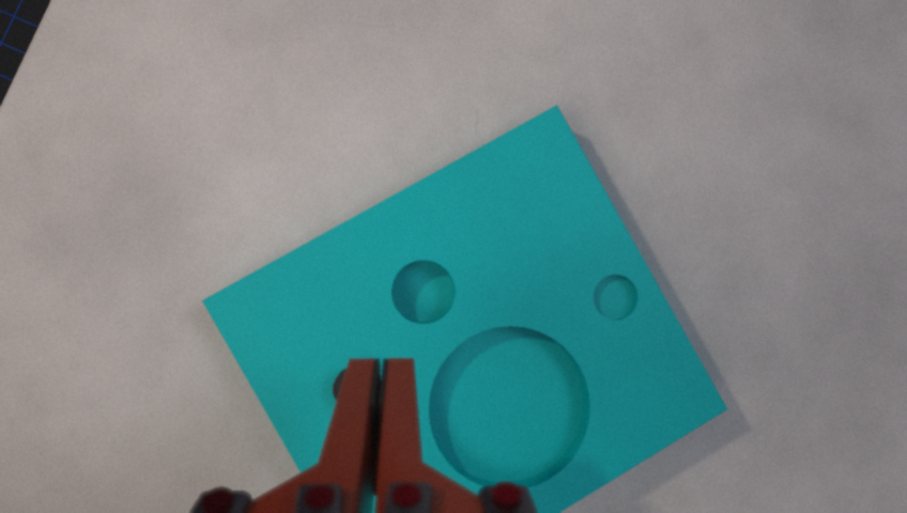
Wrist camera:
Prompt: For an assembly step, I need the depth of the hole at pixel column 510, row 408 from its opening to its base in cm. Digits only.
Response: 0.8

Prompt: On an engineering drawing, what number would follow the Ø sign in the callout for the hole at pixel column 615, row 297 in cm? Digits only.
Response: 1.4

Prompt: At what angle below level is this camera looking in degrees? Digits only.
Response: 85

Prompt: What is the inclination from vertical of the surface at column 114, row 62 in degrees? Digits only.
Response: 90

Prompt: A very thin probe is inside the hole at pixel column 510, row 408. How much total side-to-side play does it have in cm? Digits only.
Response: 5.0

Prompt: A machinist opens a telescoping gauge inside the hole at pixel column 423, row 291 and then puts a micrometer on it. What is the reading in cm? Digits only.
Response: 1.9

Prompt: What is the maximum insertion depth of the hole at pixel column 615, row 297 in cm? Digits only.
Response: 0.3

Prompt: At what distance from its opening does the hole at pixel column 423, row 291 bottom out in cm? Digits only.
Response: 1.0

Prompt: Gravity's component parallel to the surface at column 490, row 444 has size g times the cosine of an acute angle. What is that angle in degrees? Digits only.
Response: 90

